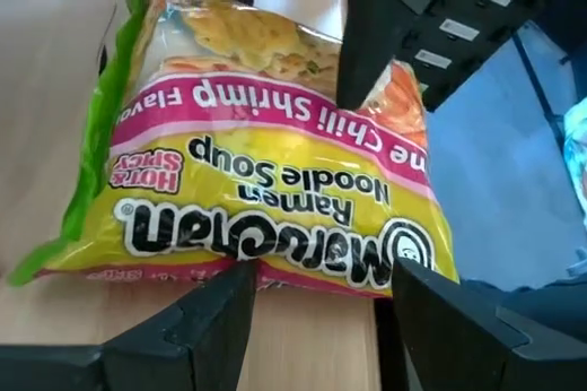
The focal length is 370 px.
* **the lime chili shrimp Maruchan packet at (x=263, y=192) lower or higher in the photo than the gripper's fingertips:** higher
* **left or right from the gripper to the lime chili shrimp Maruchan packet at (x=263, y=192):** left
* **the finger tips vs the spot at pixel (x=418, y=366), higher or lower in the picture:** higher
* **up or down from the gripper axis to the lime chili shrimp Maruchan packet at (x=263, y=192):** up
